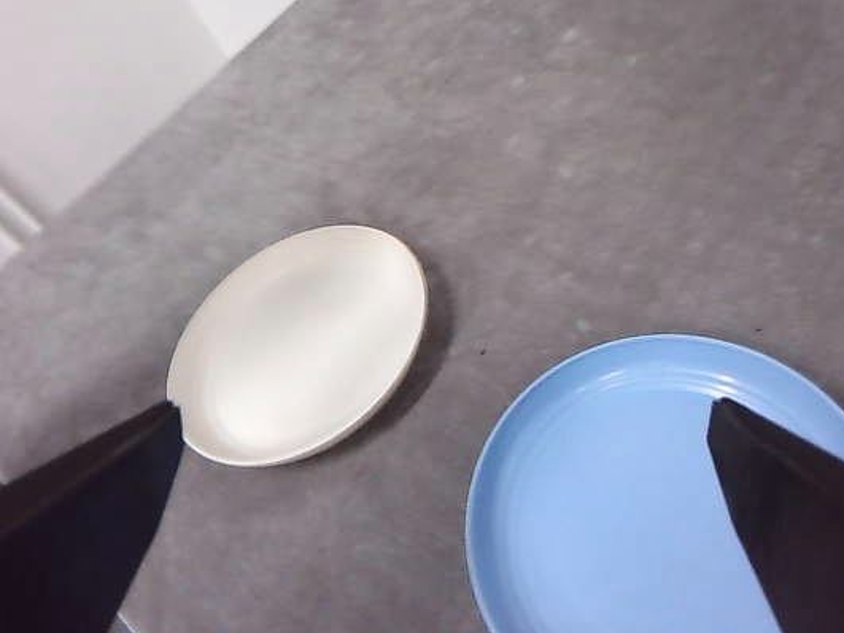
Seen from the gripper's frame, the fingertips reach the blue plate located at <639, 493> by moving 10.1 cm to the right, 18.2 cm down and 19.9 cm forward.
The white plate located at <302, 339> appears at a camera distance of 53.2 cm.
The white plate located at <302, 339> lies to the gripper's left.
